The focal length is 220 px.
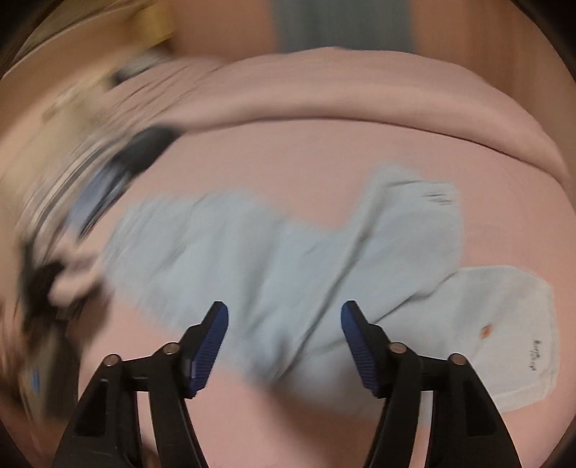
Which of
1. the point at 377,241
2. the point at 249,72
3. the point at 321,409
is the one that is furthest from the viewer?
the point at 249,72

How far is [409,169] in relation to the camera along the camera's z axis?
0.981 ft

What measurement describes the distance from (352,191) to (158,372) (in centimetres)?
29.7

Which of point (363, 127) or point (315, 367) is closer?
point (315, 367)

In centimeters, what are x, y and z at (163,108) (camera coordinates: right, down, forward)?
(-55.5, -61.6, 72.6)

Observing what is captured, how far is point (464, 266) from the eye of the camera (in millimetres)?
187

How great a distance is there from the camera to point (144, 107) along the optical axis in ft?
2.27

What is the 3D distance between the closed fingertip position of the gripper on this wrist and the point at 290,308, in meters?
0.09

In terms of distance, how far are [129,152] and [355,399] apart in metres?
0.78

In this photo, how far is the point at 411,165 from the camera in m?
0.30

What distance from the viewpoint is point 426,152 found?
0.32 metres

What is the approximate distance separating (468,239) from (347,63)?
737 mm

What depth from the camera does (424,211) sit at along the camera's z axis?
248mm

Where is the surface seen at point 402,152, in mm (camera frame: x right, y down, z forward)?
(202, -166, 328)

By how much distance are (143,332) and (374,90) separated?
0.66 m

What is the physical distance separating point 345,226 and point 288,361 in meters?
0.17

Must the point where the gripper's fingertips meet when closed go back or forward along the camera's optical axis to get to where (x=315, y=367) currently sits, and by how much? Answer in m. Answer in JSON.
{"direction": "forward", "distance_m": 0.049}

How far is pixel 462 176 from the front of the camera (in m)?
0.27

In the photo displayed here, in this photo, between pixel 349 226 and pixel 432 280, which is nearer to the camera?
pixel 432 280

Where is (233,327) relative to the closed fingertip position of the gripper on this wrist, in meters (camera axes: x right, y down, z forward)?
(-0.059, 0.049, 0.087)

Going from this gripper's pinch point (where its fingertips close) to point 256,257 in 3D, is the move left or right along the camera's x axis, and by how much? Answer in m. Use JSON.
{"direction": "left", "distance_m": 0.039}

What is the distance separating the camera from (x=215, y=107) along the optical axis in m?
0.57

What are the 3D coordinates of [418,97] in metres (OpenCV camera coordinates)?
(0.302, -0.349, 0.358)

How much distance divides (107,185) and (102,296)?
1.201ft

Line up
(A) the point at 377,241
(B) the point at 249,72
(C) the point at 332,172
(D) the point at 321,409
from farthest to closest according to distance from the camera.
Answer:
(B) the point at 249,72, (C) the point at 332,172, (A) the point at 377,241, (D) the point at 321,409

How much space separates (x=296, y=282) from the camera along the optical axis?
0.23m

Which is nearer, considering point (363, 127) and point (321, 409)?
point (321, 409)
